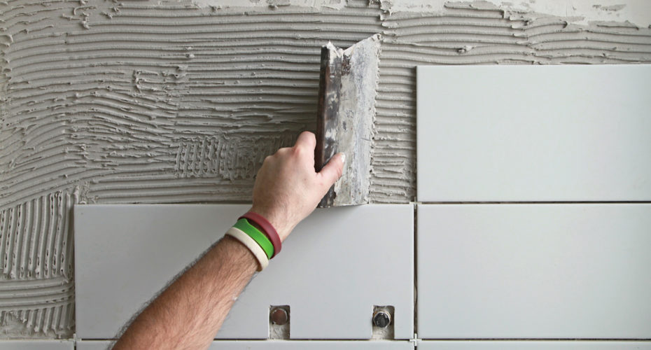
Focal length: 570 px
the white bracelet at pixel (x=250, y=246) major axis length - 6.4 cm.
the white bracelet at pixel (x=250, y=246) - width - 1.2 cm.
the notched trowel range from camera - 84.8 cm.
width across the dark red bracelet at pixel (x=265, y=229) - 1.4 cm.
